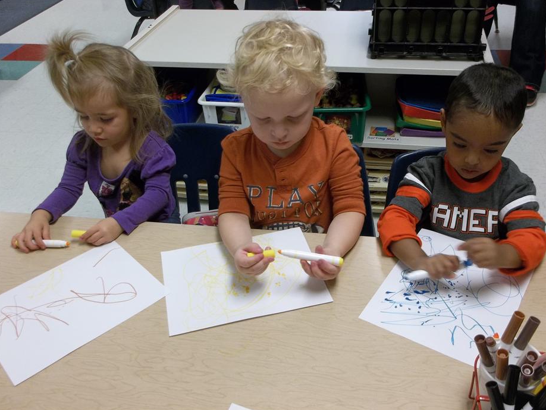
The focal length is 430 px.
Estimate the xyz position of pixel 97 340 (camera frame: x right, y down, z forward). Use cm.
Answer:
(-29, 22, 71)

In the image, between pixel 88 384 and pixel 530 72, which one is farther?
pixel 530 72

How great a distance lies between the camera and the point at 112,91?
3.37 feet

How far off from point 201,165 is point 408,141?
0.92 meters

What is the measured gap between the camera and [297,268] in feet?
2.69

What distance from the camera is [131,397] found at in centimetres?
63

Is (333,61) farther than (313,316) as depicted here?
Yes

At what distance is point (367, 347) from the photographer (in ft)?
2.19

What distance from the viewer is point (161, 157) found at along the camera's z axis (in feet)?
3.73

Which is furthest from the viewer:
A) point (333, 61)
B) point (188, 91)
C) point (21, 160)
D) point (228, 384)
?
point (21, 160)

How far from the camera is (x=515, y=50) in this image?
262cm

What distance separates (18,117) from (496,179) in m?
3.00

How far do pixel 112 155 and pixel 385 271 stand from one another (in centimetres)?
78

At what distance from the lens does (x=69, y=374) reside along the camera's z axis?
66cm

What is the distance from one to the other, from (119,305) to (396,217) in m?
0.56

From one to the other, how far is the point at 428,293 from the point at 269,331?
11.3 inches

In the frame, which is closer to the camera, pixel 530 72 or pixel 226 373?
pixel 226 373

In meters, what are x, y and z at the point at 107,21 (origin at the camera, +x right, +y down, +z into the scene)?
(-1.63, -1.82, 4.25)

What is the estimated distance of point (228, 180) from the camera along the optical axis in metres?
1.00

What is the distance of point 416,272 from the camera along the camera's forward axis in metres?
0.76

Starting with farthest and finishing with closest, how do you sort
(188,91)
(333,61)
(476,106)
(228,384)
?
1. (188,91)
2. (333,61)
3. (476,106)
4. (228,384)

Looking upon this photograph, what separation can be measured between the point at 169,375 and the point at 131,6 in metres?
3.17

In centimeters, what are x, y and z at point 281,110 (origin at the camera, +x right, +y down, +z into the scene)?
(2, -18, 80)
